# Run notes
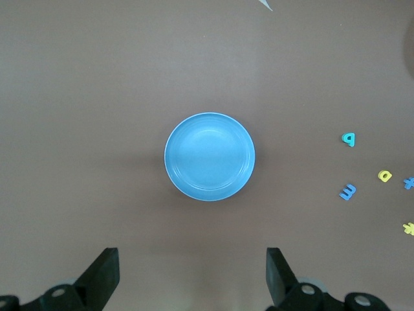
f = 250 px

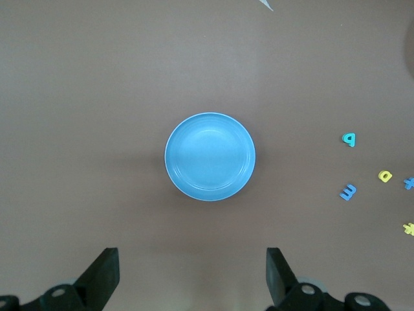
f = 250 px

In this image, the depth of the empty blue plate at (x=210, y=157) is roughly 56.5 centimetres.
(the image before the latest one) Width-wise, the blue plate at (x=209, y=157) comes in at 19.7 centimetres.
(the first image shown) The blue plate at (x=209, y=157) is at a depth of 56.5 centimetres.
